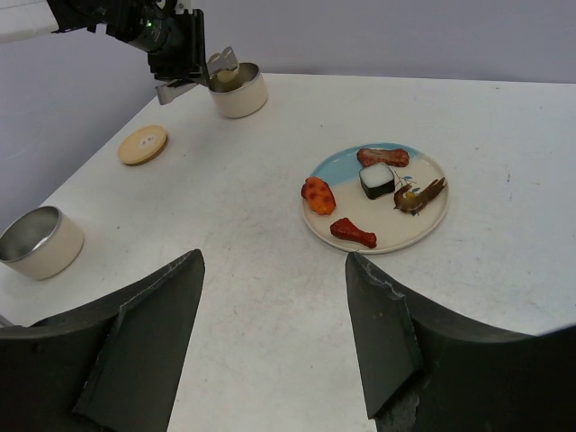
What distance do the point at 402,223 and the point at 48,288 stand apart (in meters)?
0.569

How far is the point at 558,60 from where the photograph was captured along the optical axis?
55.2 centimetres

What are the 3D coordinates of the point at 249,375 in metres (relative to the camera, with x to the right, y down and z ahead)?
(-0.044, 0.177, 0.402)

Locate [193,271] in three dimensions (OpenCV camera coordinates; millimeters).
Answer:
(-36, 19, 135)

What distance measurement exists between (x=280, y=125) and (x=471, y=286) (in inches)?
17.81

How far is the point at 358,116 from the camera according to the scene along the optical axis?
2.118 ft

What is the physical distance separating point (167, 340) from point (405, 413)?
0.230ft

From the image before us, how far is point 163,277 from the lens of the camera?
0.109 meters

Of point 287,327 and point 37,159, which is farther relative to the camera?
point 37,159

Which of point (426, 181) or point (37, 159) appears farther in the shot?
point (37, 159)

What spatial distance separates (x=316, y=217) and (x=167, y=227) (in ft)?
0.842

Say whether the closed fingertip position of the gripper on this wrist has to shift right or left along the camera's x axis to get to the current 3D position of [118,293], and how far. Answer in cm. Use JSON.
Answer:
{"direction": "left", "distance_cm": 4.0}

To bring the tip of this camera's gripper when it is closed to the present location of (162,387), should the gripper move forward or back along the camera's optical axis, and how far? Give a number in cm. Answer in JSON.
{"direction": "back", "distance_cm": 4.6}

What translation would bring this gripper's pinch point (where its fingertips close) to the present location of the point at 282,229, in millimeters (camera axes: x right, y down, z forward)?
(-3, -5, 374)

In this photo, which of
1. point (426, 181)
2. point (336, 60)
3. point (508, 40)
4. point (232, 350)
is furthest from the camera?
point (336, 60)

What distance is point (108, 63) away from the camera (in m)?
0.851

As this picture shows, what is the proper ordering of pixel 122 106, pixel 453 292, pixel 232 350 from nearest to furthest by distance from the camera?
pixel 453 292
pixel 232 350
pixel 122 106

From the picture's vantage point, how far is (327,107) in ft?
2.259

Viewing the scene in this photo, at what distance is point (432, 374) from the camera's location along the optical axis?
0.062 meters

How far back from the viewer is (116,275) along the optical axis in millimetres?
554

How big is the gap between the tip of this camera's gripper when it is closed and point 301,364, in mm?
285

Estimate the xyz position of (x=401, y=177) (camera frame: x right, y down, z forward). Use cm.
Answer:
(16.7, -6.4, 51.9)

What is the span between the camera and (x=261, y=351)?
0.416m

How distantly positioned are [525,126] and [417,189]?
0.675 feet

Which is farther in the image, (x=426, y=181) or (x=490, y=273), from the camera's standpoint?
(x=426, y=181)

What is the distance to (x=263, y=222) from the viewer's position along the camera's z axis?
1.778ft
